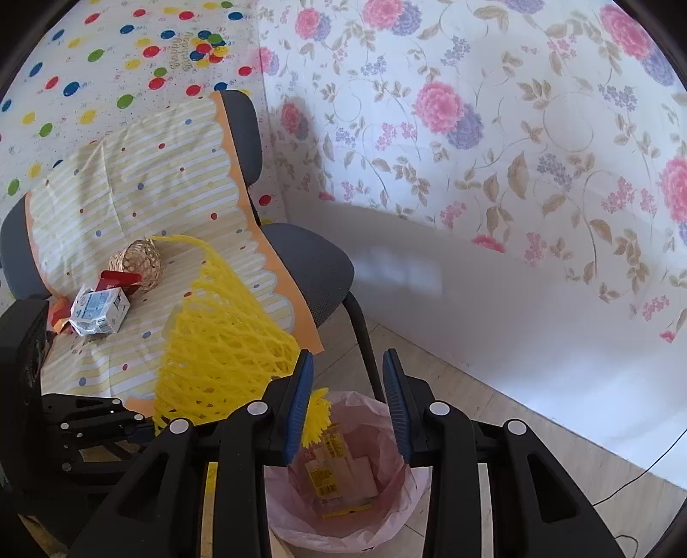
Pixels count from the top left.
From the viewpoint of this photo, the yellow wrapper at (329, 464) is 45.8 cm away.
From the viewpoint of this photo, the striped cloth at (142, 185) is 39.8 cm away.
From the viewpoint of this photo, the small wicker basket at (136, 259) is 35.2 cm away.
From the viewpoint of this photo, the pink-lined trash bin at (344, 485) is 44.1 cm away.
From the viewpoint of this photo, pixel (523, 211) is 39.1 cm away.
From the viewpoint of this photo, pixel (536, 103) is 26.2 cm away.
